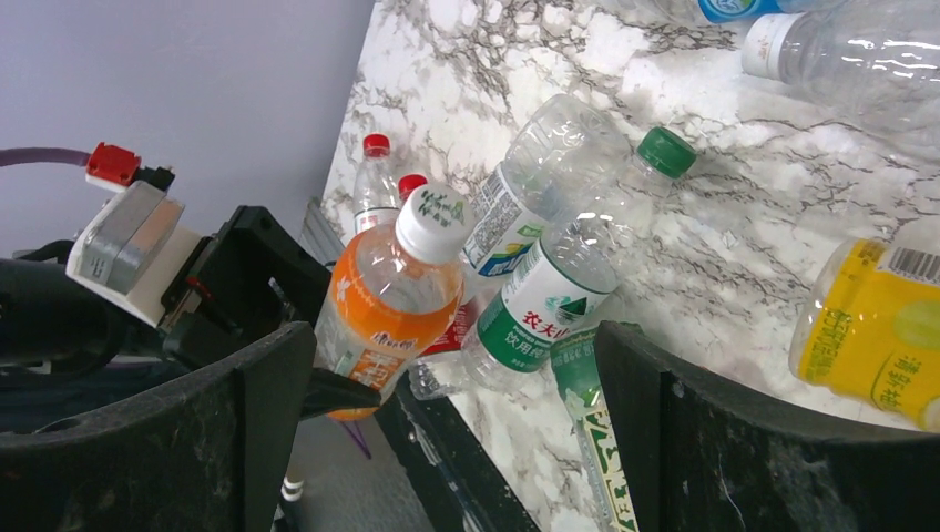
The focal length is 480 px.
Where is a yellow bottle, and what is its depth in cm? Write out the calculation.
Position in the image: (866, 337)
Edges: (862, 400), (898, 247)
Apparent size = √((898 − 862)² + (400 − 247)²) = 157 px
Physical size ≈ 6.1 cm
Depth = focal length × physical size ÷ apparent size = 480 × 6.1 ÷ 157 = 18.6 cm
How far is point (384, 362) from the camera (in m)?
0.253
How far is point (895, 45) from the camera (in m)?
0.210
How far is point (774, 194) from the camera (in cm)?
26.9
